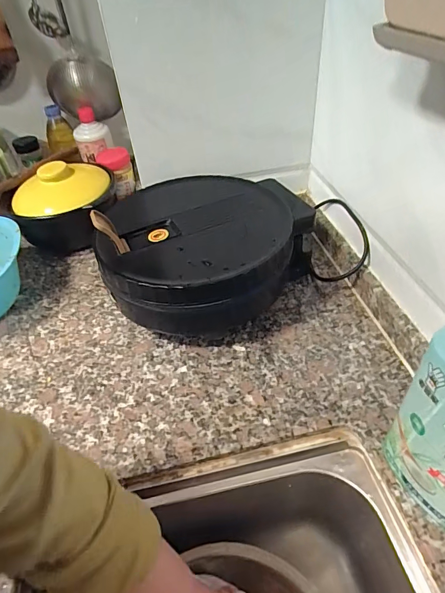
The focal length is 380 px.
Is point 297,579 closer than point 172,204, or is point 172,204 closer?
point 297,579

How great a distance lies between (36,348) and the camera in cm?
57.8

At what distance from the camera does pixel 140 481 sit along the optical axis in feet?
1.409

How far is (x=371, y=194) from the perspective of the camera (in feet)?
1.957

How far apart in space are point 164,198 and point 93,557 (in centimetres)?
51.5

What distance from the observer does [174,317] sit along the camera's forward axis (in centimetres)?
49.6

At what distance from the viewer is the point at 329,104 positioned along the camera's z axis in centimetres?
63.9

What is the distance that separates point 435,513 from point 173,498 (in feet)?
0.891

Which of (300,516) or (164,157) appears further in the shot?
(164,157)

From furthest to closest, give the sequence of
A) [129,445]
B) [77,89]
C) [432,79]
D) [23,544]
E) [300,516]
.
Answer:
1. [77,89]
2. [300,516]
3. [129,445]
4. [432,79]
5. [23,544]

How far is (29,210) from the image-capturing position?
756 millimetres

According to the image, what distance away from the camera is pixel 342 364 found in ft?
1.679

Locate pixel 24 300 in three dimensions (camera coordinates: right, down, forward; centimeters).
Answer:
(-34.7, 0.8, 65.9)

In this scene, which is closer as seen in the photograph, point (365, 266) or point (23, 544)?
point (23, 544)

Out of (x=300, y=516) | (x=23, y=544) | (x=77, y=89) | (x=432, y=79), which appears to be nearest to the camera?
(x=23, y=544)

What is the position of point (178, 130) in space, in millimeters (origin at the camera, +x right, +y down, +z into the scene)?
(-93, -348, 787)

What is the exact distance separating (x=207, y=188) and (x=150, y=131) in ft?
0.784

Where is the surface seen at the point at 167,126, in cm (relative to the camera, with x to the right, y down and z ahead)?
(-11.2, -34.8, 76.8)

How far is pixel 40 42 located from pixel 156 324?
659 mm

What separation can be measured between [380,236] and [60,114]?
2.479 ft

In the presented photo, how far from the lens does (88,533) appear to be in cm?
28.3

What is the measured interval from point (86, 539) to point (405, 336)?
425mm

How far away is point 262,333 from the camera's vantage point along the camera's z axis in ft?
1.852
